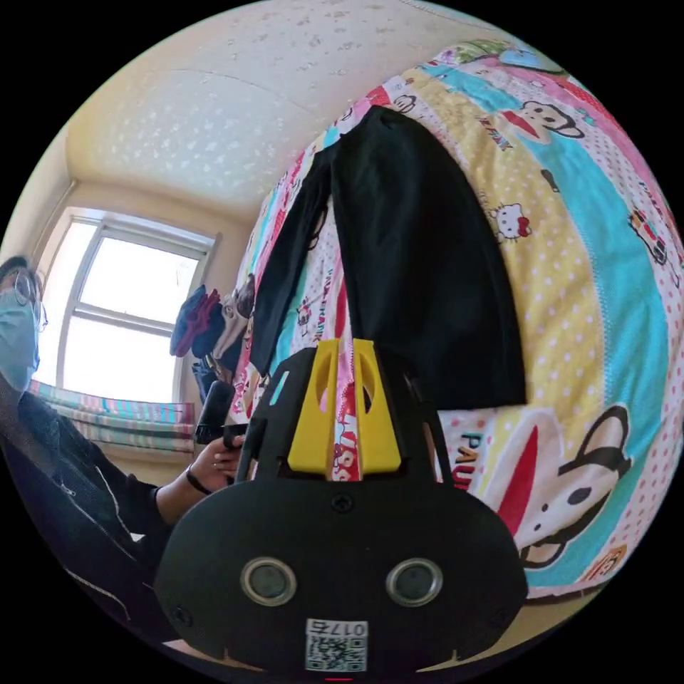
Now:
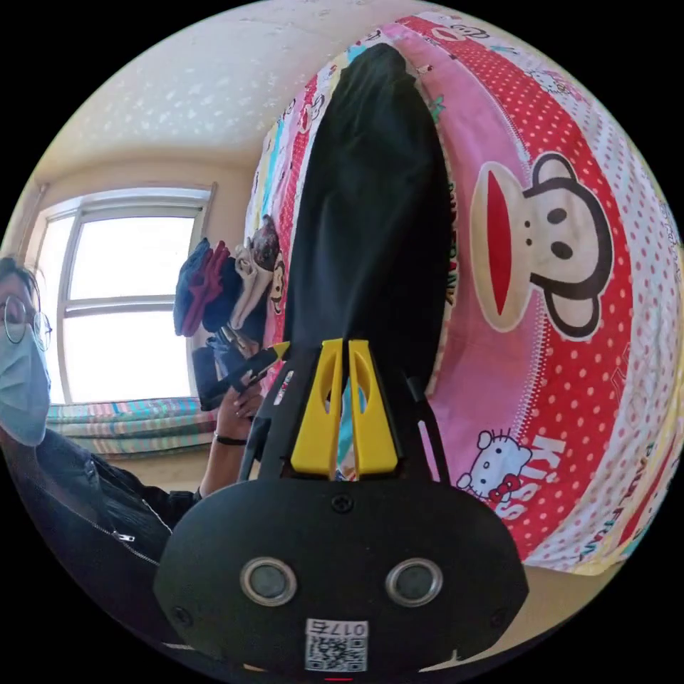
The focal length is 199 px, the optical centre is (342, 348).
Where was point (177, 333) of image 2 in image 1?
[171, 352]
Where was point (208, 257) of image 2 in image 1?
[203, 300]
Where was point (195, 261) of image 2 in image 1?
[193, 302]
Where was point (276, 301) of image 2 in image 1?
[246, 341]
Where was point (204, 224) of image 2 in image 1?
[205, 268]
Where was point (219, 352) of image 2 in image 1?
[201, 374]
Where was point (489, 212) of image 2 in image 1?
[342, 284]
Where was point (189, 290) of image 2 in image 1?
[186, 322]
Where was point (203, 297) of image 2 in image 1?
[194, 329]
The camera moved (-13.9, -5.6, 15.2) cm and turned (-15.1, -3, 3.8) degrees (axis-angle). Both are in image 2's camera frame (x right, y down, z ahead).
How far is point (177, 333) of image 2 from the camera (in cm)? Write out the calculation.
In image 1: (171, 352)
Lens distortion: too large to triangulate
Depth by eye ≈ 48.9 cm
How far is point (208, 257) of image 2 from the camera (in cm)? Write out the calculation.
In image 1: (203, 300)
Lens distortion: too large to triangulate
Depth by eye ≈ 48.8 cm
